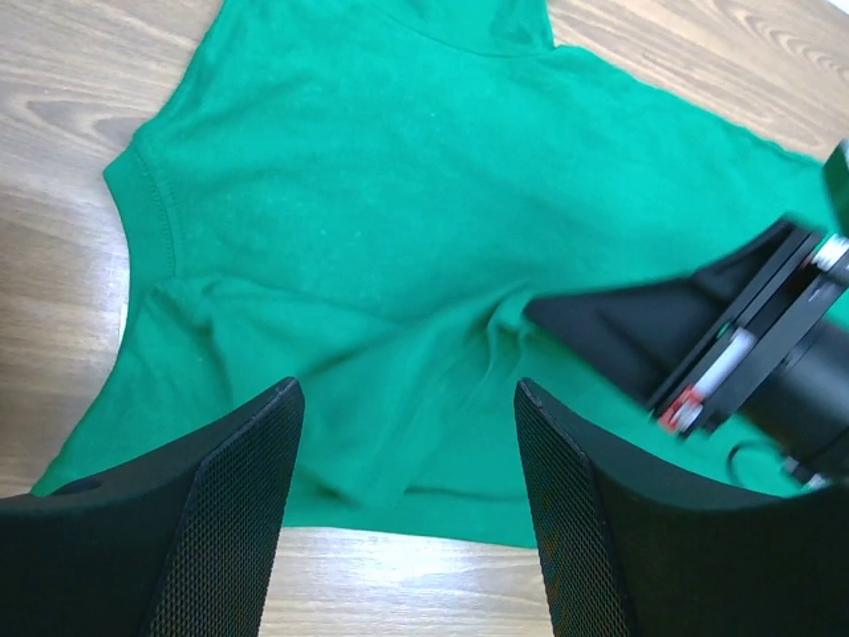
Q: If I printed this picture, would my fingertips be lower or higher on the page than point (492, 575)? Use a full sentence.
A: In the picture, the fingertips appear higher than point (492, 575).
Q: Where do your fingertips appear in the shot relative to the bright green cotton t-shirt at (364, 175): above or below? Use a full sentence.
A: The fingertips appear below the bright green cotton t-shirt at (364, 175) in the shot.
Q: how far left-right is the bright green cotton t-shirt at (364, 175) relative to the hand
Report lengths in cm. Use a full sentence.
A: The lateral offset of the bright green cotton t-shirt from the gripper fingertips is 3.0 cm to the left.
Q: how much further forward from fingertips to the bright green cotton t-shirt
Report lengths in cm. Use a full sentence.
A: The bright green cotton t-shirt lies ahead of the gripper tips, along the gripper axis, by 17.6 cm.
